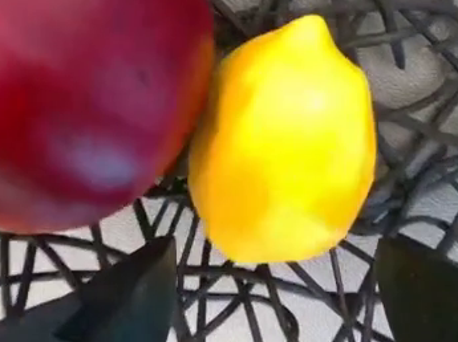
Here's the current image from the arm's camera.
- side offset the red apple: 48 mm left
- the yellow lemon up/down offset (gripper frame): 28 mm up
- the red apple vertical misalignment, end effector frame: 47 mm up
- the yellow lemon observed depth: 103 mm
